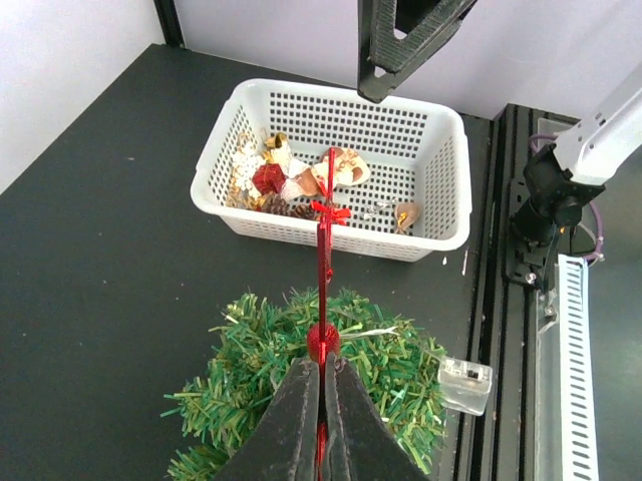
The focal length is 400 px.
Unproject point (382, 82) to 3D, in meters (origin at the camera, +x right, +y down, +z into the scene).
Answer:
(0.036, -0.094, 0.233)

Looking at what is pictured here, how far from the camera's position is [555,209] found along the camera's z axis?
0.500 m

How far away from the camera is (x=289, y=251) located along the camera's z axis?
568 mm

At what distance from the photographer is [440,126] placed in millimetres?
603

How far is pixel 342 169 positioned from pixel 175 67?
0.434m

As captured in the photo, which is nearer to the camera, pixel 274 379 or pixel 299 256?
pixel 274 379

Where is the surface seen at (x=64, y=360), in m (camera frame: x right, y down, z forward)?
(-0.310, 0.142, 0.470)

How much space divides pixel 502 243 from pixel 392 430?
458 mm

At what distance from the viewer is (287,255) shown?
1.852 feet

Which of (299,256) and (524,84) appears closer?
(299,256)

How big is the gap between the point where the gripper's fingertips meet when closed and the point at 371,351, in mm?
135

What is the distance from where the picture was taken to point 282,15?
30.30 inches

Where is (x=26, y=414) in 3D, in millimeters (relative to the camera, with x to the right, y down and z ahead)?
(-330, 192, 436)

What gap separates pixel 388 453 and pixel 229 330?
0.690 ft

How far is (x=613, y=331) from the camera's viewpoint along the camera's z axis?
0.528 m

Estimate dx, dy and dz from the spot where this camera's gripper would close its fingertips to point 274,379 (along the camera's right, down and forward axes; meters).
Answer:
(-0.025, 0.036, 0.105)

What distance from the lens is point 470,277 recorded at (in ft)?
1.855

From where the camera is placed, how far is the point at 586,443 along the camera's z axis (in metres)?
0.449

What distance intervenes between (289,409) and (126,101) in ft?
2.617

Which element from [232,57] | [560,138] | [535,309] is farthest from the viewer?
[232,57]

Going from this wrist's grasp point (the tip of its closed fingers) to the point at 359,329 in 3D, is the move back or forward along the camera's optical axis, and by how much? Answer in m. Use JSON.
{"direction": "forward", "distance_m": 0.130}

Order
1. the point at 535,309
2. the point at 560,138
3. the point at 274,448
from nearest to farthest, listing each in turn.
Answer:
the point at 274,448 < the point at 560,138 < the point at 535,309

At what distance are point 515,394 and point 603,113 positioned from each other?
33.7cm

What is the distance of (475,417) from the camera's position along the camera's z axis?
0.473 meters

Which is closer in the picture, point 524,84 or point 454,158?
point 454,158

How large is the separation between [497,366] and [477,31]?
0.564 meters

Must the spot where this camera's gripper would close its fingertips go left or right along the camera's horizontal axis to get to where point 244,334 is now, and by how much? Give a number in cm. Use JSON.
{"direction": "left", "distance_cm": 5.0}
